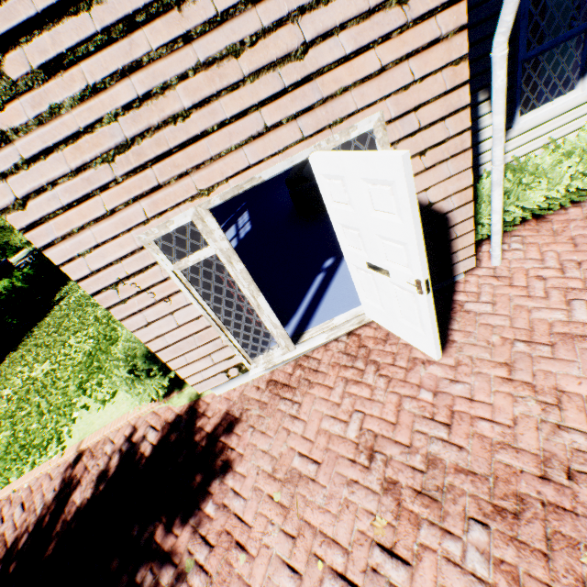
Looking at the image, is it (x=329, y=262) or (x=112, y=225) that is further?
(x=329, y=262)

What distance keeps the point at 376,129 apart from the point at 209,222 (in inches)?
69.6

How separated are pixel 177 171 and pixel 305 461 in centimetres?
316

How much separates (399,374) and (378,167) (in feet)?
7.76

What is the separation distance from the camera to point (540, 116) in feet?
13.2

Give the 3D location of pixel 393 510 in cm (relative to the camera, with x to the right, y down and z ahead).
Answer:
(87, 189, 256)

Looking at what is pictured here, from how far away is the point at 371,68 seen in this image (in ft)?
7.90

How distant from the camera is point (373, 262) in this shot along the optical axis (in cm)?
292

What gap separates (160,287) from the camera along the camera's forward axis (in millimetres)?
3123

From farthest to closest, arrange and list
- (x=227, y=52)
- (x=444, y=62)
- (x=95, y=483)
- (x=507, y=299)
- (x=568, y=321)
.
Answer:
(x=95, y=483)
(x=507, y=299)
(x=568, y=321)
(x=444, y=62)
(x=227, y=52)

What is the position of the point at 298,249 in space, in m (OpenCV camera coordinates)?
(0.10, -0.90, 6.03)

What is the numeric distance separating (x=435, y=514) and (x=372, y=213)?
2539 mm

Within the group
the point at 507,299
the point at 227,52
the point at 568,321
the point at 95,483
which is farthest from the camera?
the point at 95,483

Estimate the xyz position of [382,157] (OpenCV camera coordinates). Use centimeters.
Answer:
(60, -91, 196)

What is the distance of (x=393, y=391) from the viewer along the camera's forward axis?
3.31m

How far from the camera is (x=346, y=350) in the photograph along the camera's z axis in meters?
3.99

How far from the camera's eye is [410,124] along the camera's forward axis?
2.71 meters

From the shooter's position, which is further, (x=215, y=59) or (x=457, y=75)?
(x=457, y=75)

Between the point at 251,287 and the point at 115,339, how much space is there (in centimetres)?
450

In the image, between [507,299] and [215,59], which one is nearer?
[215,59]

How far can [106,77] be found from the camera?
2.12m

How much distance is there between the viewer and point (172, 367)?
3.78 m

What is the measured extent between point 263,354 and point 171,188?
241 centimetres
